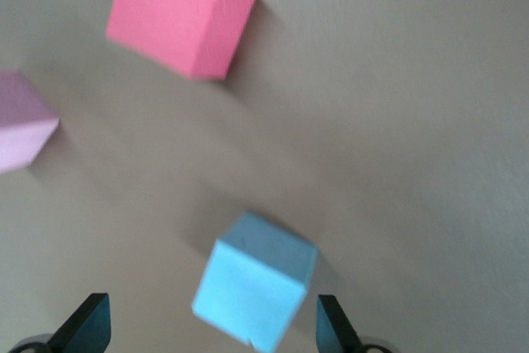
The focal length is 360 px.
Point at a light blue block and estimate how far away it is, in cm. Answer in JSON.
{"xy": [254, 286], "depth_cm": 22.7}
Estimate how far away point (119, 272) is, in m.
0.337
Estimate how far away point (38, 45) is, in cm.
30.0
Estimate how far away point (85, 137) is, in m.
0.310
